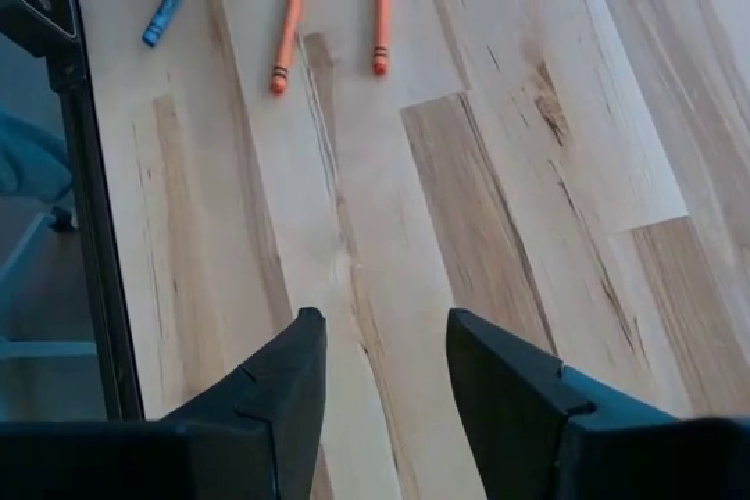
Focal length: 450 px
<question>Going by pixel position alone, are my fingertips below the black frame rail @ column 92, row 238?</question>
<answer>yes</answer>
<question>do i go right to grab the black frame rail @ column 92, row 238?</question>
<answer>no</answer>
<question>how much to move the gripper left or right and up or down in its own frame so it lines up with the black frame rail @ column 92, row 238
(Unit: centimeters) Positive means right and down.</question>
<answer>[-16.6, 3.2]</answer>
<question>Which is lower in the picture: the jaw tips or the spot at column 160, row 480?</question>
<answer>the spot at column 160, row 480</answer>
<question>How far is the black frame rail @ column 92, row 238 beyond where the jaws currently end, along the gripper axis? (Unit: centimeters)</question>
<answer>15.9</answer>
